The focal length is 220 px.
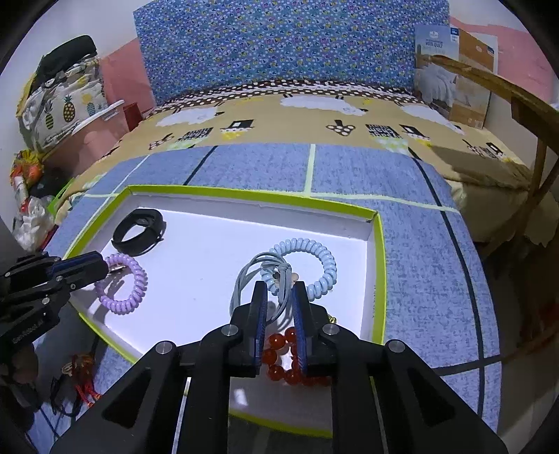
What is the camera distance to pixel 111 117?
729mm

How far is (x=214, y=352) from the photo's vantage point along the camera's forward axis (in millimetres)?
63

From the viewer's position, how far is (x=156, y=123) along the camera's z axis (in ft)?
2.558

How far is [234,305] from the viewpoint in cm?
14.1

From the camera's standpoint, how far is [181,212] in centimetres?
21.6

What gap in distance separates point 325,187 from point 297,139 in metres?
0.308

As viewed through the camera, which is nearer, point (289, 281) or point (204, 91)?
point (289, 281)

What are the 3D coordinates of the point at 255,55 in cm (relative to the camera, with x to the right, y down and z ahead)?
(-12.7, -102.2, 90.4)

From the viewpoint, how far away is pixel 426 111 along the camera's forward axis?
2.343 ft

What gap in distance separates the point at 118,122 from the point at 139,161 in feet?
2.878

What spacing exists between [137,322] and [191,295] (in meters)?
0.054

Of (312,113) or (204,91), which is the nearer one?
(312,113)

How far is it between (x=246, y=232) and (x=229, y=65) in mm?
1276

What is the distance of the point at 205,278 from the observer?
0.160 m

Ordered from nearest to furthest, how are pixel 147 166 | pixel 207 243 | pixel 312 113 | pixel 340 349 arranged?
pixel 340 349
pixel 207 243
pixel 147 166
pixel 312 113

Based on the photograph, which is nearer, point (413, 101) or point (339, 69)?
point (413, 101)

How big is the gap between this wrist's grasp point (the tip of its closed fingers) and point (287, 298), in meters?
0.008

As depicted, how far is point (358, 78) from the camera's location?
0.954m

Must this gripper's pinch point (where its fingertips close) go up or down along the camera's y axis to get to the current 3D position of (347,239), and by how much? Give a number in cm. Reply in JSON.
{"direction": "up", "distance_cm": 3.2}

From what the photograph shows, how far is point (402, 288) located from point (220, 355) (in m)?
0.137

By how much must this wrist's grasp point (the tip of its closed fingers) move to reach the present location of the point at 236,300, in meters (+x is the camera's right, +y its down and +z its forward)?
(-0.030, 0.010, 0.014)

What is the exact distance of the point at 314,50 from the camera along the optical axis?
0.862 metres

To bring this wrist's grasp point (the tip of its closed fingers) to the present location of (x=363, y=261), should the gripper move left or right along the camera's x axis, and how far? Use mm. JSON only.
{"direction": "right", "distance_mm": 67}

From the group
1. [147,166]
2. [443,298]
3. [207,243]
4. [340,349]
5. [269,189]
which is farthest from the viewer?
[147,166]

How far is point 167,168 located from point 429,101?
4.183 ft

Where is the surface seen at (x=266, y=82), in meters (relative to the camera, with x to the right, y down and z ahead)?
(-0.068, -0.869, 1.012)

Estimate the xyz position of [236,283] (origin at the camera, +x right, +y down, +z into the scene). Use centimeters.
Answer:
(-3.0, 3.5, 15.2)
